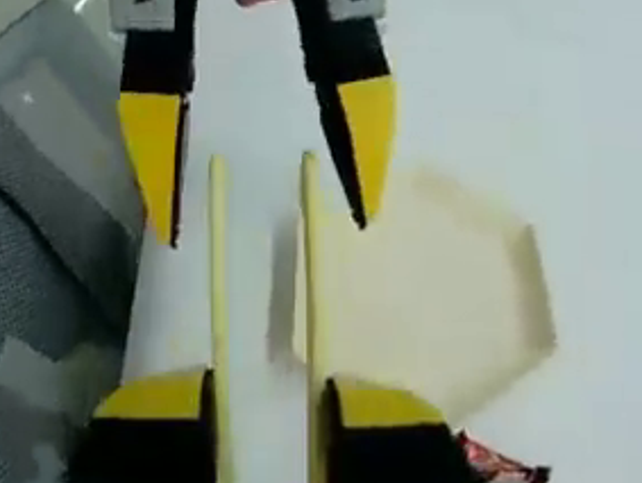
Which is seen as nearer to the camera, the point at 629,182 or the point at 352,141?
the point at 352,141

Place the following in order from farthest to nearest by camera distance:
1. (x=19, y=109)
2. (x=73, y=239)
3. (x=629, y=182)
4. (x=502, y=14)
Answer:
(x=502, y=14) → (x=629, y=182) → (x=73, y=239) → (x=19, y=109)

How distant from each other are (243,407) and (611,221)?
0.40 meters

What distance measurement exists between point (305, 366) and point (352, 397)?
0.23m

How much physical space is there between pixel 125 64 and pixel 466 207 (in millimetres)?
317

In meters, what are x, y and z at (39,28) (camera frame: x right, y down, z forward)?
(-0.209, -0.153, 0.284)

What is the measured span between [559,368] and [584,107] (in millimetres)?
350

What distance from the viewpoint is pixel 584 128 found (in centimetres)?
50.5

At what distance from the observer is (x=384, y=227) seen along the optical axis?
1.276 ft

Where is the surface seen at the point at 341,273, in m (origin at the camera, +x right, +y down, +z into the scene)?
(0.016, 0.024, 0.363)

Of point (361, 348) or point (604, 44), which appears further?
point (604, 44)

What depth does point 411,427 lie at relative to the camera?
8.7cm

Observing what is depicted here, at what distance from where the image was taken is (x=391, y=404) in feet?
0.32

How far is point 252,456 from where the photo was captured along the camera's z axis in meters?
0.29

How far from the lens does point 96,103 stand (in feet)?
1.16

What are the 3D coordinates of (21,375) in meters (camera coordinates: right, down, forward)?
(-0.190, 0.095, 0.259)

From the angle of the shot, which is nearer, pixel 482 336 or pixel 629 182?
pixel 482 336

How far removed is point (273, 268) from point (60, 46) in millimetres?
242

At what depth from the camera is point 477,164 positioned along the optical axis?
44.6cm

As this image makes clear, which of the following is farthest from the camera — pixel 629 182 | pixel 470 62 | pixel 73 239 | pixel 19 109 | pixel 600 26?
pixel 600 26

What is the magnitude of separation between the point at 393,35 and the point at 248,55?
0.18m

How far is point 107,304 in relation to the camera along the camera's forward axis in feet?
1.14

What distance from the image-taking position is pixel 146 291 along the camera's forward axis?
334 millimetres
